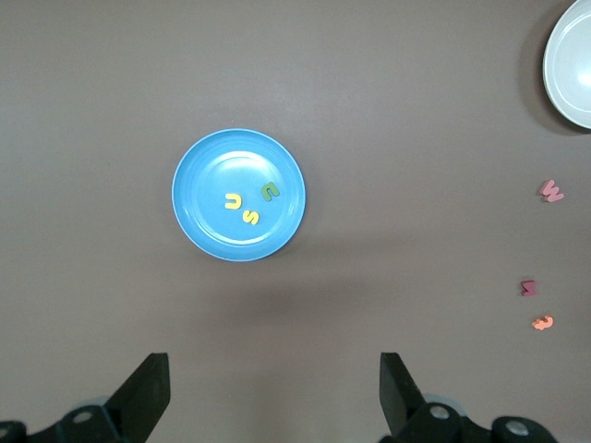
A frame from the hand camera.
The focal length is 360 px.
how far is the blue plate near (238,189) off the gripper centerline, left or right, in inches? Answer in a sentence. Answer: With respect to the gripper tips, the lateral displacement of the blue plate near (238,189) is 3.2 inches to the left.
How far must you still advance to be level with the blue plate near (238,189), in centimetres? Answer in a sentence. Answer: Along where the gripper points, the separation between its tips and the blue plate near (238,189) is 39.1 centimetres.
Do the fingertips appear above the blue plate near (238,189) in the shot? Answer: No.
